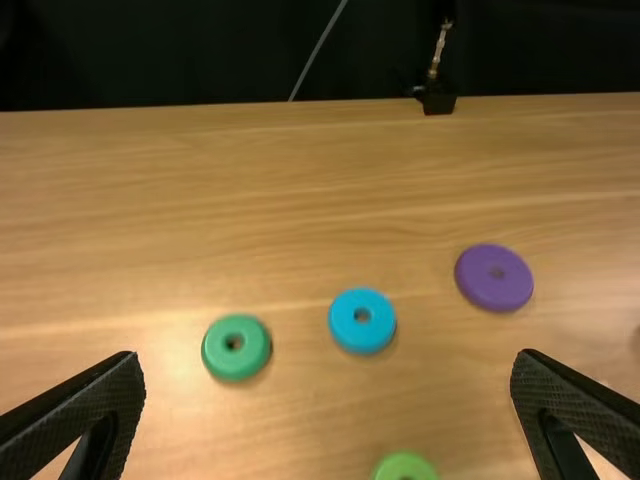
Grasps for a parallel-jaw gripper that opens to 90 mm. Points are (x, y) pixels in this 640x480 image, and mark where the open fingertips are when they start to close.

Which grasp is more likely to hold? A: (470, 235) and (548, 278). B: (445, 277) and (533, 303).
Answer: B

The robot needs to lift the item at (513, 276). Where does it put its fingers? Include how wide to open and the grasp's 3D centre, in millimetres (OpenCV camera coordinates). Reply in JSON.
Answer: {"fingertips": [[452, 257], [531, 307]], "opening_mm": 90, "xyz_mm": [172, 45, 402]}

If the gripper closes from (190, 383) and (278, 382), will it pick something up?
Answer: No

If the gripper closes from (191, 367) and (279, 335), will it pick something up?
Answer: Yes

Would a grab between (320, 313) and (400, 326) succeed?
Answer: Yes

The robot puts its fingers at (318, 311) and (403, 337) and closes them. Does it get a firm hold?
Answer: Yes

